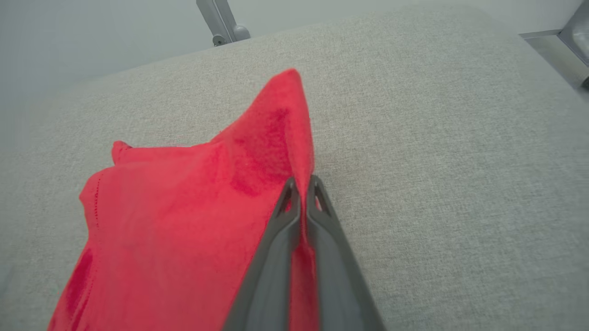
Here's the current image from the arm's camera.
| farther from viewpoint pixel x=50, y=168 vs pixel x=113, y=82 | Pixel x=113, y=82. |
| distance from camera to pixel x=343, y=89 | 23 centimeters. |
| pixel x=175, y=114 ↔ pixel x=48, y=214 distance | 16 centimeters. |
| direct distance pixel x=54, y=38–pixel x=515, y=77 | 91 centimeters. |
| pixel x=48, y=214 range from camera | 22 centimeters. |
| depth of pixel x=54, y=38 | 54 centimeters. |
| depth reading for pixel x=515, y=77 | 21 centimeters. |
